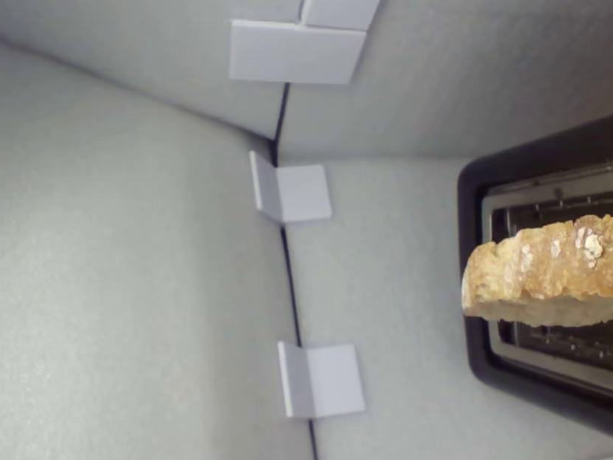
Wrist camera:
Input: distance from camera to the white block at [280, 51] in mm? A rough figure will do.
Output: Approximately 515 mm.
